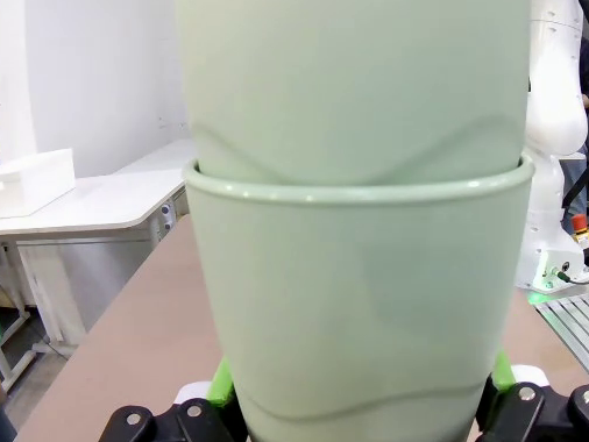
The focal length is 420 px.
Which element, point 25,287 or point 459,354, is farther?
point 25,287

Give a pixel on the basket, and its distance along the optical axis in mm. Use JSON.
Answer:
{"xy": [21, 183], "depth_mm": 1112}

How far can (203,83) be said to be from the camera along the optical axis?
0.227ft

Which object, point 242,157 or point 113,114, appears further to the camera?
point 113,114

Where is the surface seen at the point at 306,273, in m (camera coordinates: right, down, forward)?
(0.002, 0.009, 0.070)

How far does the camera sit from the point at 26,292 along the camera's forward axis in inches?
85.43

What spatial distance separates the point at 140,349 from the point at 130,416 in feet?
1.440

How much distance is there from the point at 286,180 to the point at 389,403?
0.051 m

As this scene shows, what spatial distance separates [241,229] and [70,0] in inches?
94.68

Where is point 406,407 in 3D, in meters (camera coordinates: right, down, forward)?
(0.023, 0.040, 0.082)

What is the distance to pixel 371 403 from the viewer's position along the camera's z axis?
0.265ft

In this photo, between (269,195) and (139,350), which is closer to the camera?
(269,195)

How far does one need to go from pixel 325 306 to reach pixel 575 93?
792 millimetres

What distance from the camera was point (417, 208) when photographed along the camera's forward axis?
6.4 centimetres

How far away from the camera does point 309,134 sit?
64 millimetres

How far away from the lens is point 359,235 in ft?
0.215

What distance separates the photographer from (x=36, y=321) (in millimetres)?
2194

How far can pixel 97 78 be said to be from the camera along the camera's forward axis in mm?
2198
